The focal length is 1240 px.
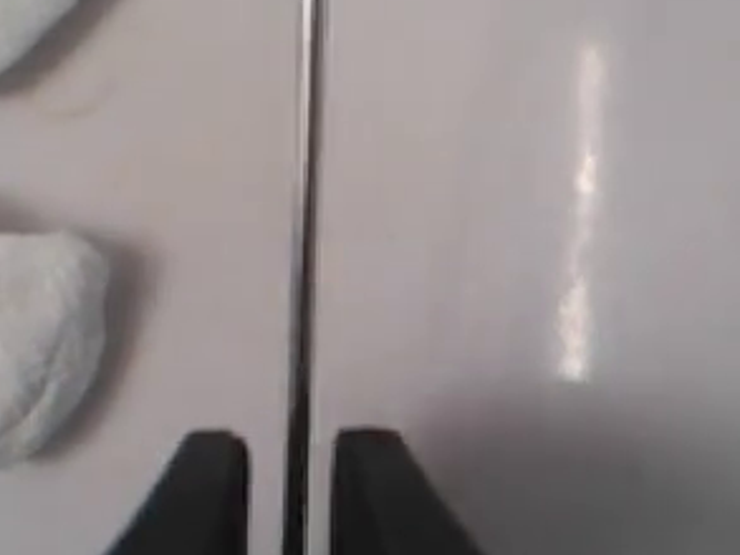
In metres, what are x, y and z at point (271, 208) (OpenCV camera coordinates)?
(-0.012, -0.008, 0.149)

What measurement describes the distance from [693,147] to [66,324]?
0.08m

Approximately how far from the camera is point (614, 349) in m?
0.15

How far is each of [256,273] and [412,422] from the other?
2.6 cm

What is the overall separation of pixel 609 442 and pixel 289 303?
0.04 meters

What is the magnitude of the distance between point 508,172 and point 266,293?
0.03 m

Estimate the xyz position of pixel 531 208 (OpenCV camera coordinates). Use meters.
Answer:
(0.019, -0.008, 0.149)

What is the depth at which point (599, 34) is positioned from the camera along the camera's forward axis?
0.486ft

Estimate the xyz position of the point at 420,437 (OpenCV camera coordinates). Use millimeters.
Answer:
(6, 19, 151)

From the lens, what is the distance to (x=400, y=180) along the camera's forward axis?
0.15 meters

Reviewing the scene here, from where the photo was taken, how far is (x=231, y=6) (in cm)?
14.7

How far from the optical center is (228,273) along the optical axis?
0.15 metres

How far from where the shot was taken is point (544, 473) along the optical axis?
0.15 meters

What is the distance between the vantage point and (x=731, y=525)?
0.497ft

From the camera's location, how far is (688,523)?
0.497 ft

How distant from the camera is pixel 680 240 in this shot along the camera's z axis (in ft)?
0.49

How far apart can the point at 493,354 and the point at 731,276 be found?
2.9 cm
